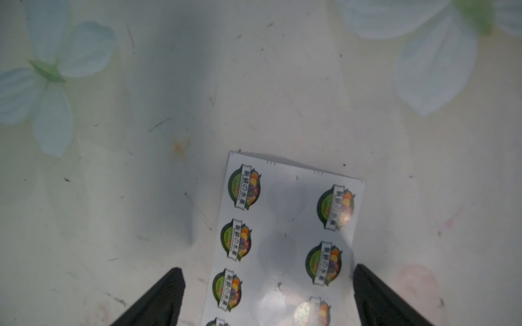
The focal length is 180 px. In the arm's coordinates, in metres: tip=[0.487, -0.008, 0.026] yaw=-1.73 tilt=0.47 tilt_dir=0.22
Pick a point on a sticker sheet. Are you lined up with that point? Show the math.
Sticker sheet: pixel (285, 225)
Where the gripper would land: (268, 261)
Error right in the picture ≈ 0.009 m
Error up in the picture ≈ 0.020 m
Picture right, in the arm's axes = (cos(yaw), sin(yaw)) = (cos(-1.73), sin(-1.73)) = (-0.159, -0.987)
Picture up, in the arm's axes = (-sin(yaw), cos(yaw)) = (0.987, -0.159)
Move = error right · picture right + error up · picture up = 0.009 · (-0.159, -0.987) + 0.020 · (0.987, -0.159) = (0.018, -0.012) m
New position = tip + move = (0.487, -0.008) + (0.018, -0.012) = (0.505, -0.020) m
Distance to move = √(0.018² + (-0.012)²) = 0.022 m
Lined up (within 0.02 m)? 0.022 ≥ 0.02, so no
